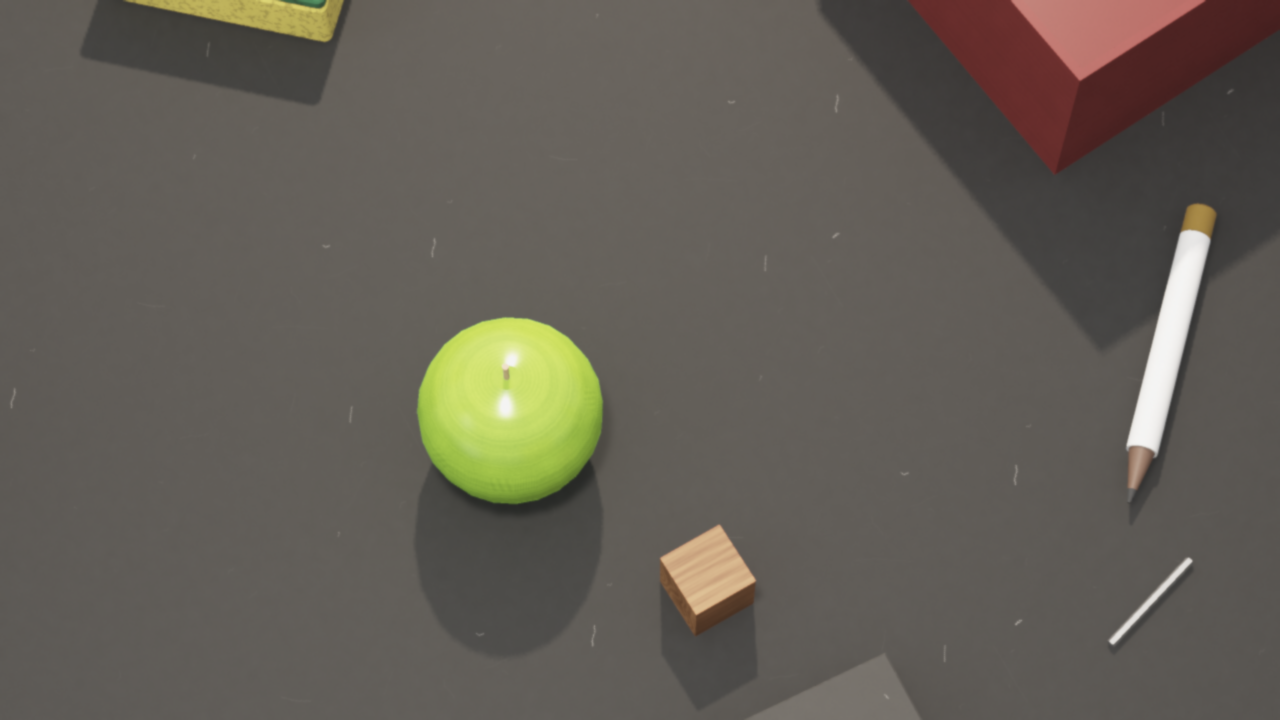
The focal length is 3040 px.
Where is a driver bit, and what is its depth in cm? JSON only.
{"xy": [1150, 602], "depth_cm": 115.1}
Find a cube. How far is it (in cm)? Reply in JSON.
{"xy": [707, 580], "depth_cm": 113.1}
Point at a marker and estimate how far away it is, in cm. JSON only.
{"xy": [1168, 343], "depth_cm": 118.4}
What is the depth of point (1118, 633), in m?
1.146
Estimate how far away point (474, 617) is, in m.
1.153
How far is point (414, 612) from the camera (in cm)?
115.4
